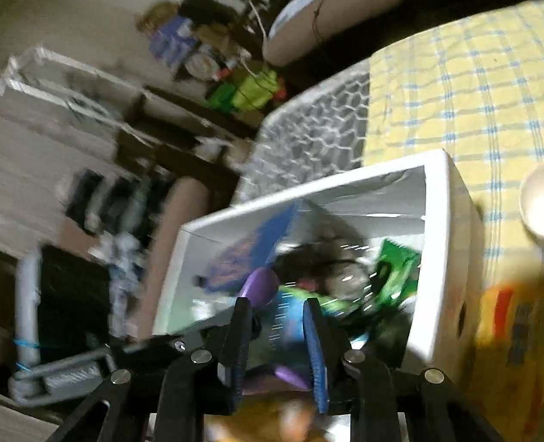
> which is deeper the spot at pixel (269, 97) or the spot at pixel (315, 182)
spot at pixel (269, 97)
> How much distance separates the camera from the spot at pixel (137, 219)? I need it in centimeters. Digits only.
96.0
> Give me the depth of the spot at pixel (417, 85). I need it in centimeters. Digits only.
24.9
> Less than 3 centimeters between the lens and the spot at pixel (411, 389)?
Nope
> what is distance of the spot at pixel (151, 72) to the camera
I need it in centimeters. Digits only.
146.6
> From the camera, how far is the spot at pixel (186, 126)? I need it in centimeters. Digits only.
143.6
